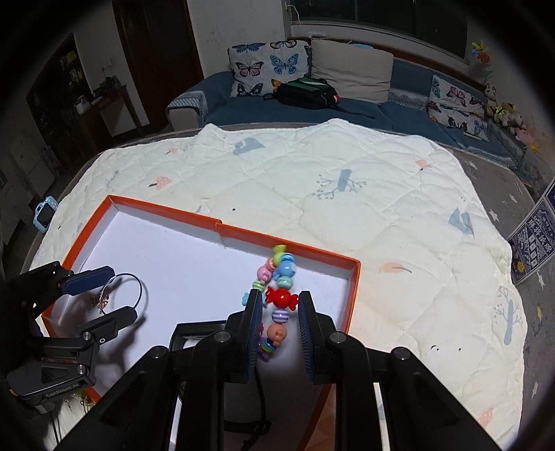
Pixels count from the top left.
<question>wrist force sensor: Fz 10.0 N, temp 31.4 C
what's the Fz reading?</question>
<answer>10.0 N</answer>
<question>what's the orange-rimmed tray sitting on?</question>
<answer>a cream printed quilt</answer>
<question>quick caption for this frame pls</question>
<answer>Black gripper fingers reach over a white tray with an orange rim holding colorful beads, while another black gripper at the left is by a thin metal hoop.</answer>
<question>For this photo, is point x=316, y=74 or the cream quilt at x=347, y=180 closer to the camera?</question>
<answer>The cream quilt at x=347, y=180</answer>
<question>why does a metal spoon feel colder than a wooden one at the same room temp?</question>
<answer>Metal conducts heat away from your hand faster than wood does.</answer>
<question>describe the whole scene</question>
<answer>A white tray with an orange rim sits on a cream printed quilt, with a string of colorful beads and a black looped item inside it. Black gripper fingers come in from the bottom, and a second black gripper is at the left near a thin metal hoop. Behind is a blue sofa with butterfly-print cushions and a dark bag.</answer>
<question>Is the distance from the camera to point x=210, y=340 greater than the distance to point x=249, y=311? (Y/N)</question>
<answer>N</answer>
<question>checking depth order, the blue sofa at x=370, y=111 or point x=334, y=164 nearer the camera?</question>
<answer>Point x=334, y=164</answer>
